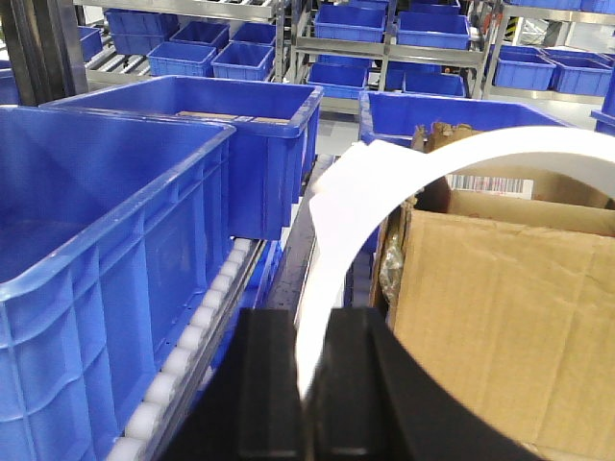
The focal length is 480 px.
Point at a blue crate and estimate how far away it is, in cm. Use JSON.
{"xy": [342, 23], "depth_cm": 253.2}
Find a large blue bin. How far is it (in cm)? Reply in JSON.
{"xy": [78, 327], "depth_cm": 27.4}
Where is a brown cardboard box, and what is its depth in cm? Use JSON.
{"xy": [504, 312], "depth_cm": 30.1}
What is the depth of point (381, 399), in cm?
8.2
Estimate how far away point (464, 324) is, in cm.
30.9
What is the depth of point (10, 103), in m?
0.859
